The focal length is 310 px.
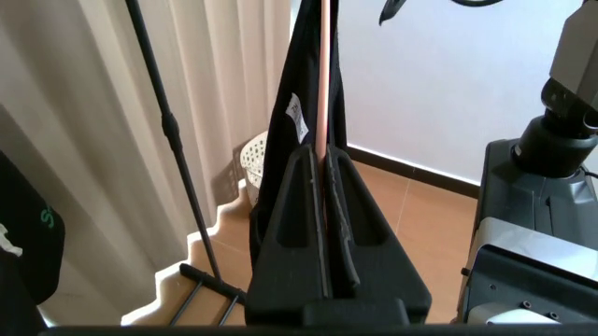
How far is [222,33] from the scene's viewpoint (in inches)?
39.94

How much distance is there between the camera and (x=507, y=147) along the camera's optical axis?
52.0cm

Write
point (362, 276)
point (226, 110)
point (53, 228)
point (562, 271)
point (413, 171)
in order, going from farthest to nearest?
point (413, 171) > point (226, 110) > point (53, 228) > point (562, 271) > point (362, 276)

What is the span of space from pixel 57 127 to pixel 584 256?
931 mm

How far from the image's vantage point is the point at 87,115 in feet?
2.295

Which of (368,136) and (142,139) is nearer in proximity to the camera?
(142,139)

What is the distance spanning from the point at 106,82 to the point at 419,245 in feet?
4.307

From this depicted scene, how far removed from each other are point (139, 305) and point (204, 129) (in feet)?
2.289

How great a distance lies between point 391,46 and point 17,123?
125.4 centimetres

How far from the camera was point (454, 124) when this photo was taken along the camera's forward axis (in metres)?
1.371

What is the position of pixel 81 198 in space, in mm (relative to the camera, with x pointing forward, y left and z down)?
(729, 513, 75)

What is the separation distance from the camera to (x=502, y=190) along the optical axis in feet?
1.507

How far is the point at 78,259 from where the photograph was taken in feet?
2.656

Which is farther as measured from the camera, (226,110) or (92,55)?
(226,110)

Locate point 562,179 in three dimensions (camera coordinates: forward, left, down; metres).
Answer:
(0.461, -0.408, 0.019)

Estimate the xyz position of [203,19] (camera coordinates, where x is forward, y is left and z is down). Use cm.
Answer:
(91.9, 27.8, -44.9)

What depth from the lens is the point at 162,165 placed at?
983mm

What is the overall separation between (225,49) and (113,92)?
1.437ft

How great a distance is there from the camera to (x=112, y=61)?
0.704 metres

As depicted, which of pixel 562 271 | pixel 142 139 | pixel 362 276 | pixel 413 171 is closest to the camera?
pixel 362 276

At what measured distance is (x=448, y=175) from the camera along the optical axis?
1.545 m

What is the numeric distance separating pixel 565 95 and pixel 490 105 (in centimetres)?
98.0
